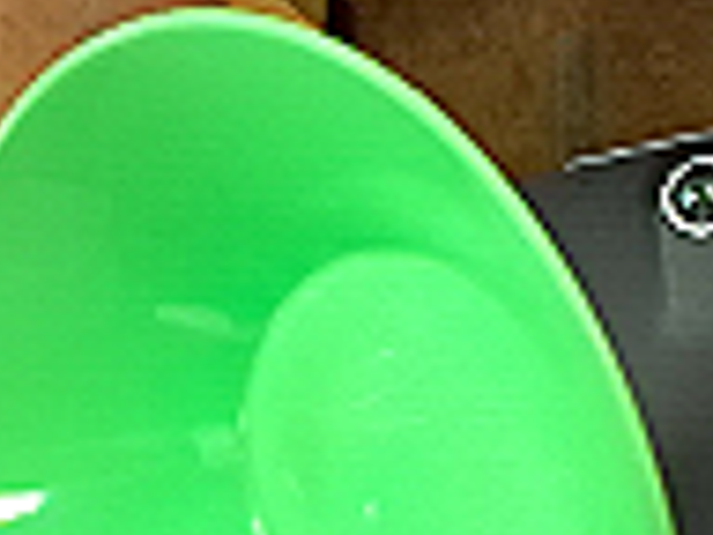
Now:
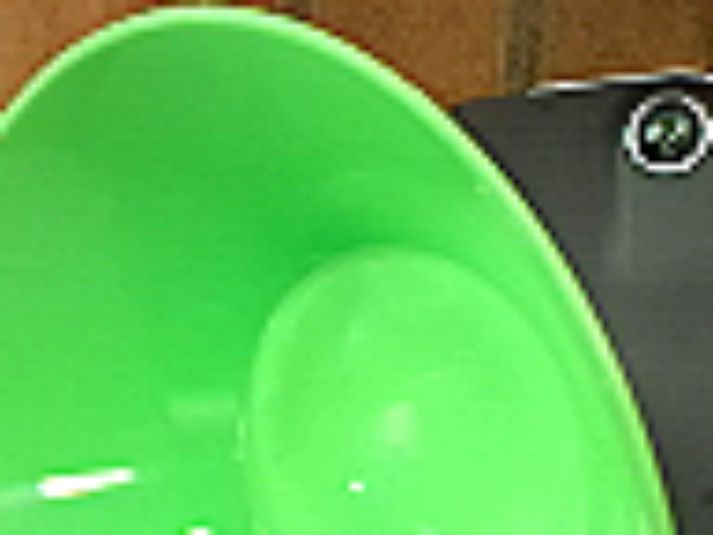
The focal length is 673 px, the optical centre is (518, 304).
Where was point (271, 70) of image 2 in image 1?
moved
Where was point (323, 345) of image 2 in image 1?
moved
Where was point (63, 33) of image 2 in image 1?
hidden
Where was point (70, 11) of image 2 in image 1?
hidden
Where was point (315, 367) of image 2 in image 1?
moved
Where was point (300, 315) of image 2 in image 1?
moved
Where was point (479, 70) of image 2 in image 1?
hidden
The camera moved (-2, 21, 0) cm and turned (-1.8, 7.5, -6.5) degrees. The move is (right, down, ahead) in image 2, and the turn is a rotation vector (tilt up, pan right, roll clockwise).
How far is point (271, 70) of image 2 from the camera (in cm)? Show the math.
Match in image 1: it moved, so can't triangulate
Estimated depth ≈ 13.3 cm
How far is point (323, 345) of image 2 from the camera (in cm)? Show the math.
Match in image 1: it moved, so can't triangulate
Estimated depth ≈ 17.8 cm
